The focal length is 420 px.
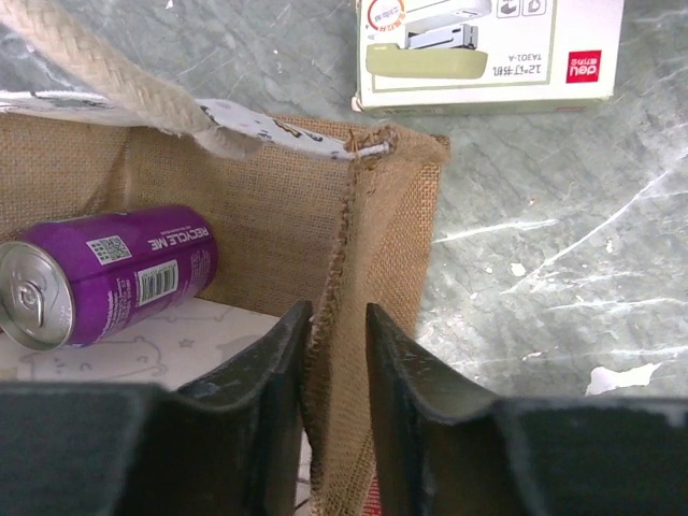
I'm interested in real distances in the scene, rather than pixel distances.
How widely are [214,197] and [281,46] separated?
103 millimetres

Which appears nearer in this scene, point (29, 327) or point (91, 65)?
point (91, 65)

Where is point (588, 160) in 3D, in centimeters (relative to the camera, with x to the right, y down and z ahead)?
(12.6, -5.1, 21.4)

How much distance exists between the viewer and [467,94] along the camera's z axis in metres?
0.19

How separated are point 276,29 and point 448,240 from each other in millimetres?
159

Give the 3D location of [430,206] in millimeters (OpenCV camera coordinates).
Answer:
(48, -30, 233)

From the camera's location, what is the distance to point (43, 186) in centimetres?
22.1

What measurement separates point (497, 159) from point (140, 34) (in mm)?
240

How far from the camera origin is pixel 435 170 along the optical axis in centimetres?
22.9

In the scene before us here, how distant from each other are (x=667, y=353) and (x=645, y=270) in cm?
4.8

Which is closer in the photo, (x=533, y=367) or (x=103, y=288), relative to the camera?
(x=103, y=288)

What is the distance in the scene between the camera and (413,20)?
190 mm

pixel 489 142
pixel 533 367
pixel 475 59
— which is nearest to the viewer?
pixel 475 59

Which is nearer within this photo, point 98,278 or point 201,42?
point 98,278

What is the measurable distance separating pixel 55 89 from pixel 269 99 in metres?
0.17

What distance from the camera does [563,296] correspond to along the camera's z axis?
0.23m

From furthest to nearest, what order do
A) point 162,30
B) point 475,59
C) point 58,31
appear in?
point 162,30 > point 475,59 > point 58,31

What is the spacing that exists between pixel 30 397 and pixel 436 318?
0.781ft

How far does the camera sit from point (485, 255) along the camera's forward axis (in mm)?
240

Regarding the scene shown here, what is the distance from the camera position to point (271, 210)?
271 millimetres

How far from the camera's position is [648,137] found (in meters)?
0.20

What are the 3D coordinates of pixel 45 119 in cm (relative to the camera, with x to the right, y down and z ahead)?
(-15.6, -7.4, 21.9)

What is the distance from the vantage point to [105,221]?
0.22 metres
